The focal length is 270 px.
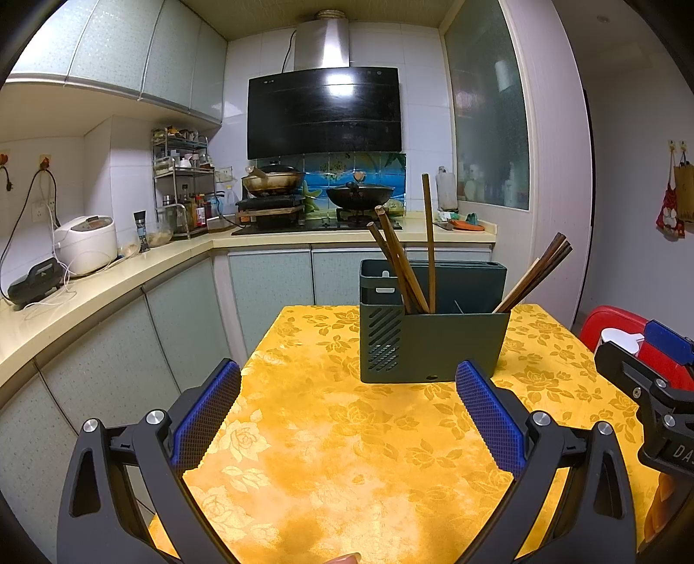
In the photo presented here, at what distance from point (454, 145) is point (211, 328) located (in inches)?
63.73

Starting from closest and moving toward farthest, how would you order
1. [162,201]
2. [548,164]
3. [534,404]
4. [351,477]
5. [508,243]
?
[351,477]
[534,404]
[548,164]
[508,243]
[162,201]

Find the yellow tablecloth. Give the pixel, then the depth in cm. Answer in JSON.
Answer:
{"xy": [330, 456], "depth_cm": 25.1}

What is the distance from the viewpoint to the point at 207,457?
0.757 ft

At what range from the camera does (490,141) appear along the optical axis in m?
0.911

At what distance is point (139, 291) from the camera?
1.973ft

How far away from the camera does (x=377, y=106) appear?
1.176m

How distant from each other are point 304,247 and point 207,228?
645 millimetres

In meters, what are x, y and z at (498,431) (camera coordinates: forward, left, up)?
(0.064, -0.047, -0.044)

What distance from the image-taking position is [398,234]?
996 mm

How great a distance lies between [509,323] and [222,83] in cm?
192.7

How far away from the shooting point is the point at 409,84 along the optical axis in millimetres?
1223

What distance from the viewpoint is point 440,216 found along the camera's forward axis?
1.387 meters

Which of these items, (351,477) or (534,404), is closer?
(351,477)

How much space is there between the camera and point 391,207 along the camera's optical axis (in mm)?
1477

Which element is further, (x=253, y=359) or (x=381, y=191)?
(x=381, y=191)

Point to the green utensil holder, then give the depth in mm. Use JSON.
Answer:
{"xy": [434, 347], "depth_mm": 338}

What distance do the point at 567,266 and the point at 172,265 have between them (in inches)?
54.50

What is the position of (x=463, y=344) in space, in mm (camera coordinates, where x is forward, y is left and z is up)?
(332, -160, -77)
